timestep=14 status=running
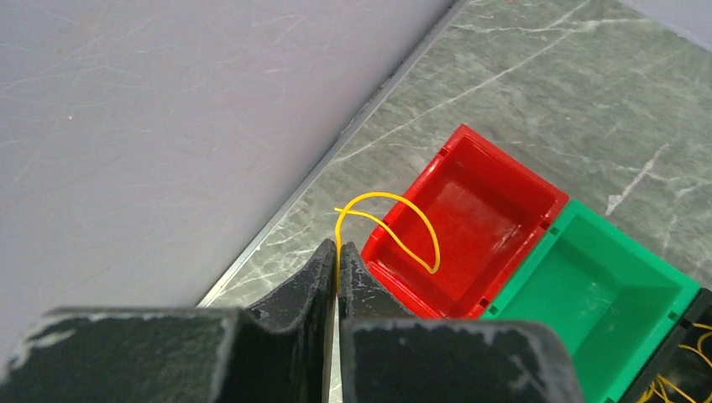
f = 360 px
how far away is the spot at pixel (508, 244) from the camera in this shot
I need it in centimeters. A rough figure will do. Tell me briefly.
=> About 38 centimeters from the camera.
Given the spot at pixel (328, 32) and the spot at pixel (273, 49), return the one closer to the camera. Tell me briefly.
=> Looks like the spot at pixel (273, 49).
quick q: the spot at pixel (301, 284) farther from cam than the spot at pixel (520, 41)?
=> nope
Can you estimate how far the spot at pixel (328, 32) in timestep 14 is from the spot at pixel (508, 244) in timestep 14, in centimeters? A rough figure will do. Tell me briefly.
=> approx 27 centimeters
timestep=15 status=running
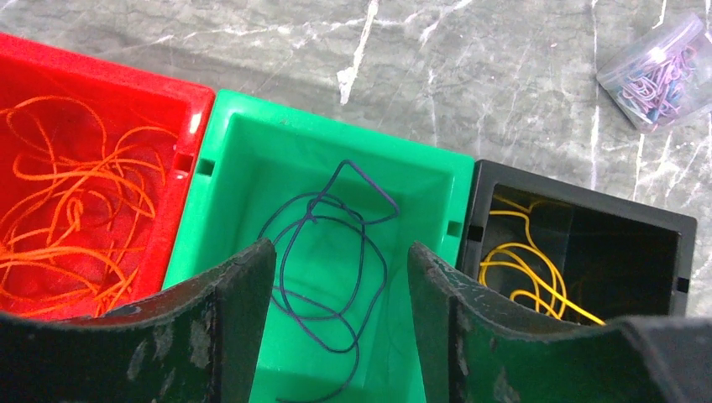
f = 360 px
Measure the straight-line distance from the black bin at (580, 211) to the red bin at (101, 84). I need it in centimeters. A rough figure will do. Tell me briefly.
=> Somewhere around 23 centimeters.
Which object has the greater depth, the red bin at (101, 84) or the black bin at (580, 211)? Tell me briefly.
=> The black bin, by depth.
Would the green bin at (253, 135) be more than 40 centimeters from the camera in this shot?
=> nope
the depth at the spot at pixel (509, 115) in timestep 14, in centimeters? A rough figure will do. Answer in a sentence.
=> That's 42 centimeters.
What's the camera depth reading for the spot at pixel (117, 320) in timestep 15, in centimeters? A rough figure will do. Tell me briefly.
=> 7 centimeters or so.
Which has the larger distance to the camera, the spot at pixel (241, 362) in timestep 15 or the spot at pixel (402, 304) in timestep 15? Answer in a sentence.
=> I'd go with the spot at pixel (402, 304) in timestep 15.
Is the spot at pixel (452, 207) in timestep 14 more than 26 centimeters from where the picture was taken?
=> yep
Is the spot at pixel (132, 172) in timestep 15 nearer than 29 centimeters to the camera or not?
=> yep
